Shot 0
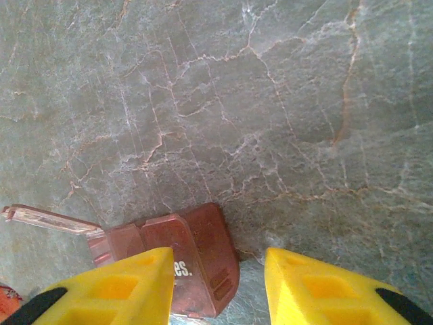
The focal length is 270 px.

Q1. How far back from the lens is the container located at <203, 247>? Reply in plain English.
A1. Approximately 9.6 cm.

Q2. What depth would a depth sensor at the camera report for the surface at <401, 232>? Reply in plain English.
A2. 7.3 cm, roughly.

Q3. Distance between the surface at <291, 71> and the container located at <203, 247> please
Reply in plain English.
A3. About 6.8 cm.

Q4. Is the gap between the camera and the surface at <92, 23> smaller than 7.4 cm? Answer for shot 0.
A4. no

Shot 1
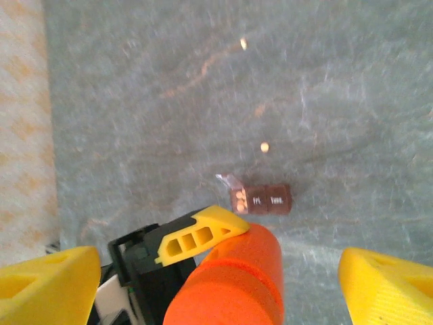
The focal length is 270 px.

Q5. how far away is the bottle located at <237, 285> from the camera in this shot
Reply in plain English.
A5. Somewhere near 10.7 cm.

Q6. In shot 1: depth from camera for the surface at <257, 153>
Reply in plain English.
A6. The surface at <257, 153> sits about 38.1 cm away.

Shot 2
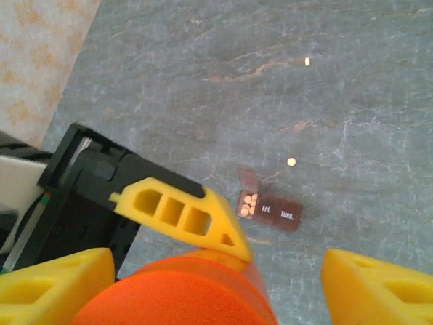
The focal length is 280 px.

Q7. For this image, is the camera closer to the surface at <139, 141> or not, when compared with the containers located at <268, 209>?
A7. no

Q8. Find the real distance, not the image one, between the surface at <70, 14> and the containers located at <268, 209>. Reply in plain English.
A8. roughly 66.4 cm

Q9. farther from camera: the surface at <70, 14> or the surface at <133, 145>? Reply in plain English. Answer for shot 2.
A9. The surface at <70, 14>, it's more distant.

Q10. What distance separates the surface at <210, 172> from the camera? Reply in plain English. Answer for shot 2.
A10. It's roughly 45.3 cm from the lens.

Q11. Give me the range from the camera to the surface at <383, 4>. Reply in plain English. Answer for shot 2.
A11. Around 37.6 cm.

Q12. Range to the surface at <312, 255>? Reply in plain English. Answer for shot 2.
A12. About 36.8 cm.

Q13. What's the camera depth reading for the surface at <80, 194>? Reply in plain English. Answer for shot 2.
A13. I'd estimate 13.2 cm.

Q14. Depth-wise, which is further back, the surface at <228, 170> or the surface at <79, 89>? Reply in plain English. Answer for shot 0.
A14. My answer is the surface at <79, 89>.

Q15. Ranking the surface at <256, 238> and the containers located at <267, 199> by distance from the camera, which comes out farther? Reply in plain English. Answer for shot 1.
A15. The containers located at <267, 199> sits farther back.

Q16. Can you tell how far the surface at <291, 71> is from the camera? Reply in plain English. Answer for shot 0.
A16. Depth: 8.3 cm.

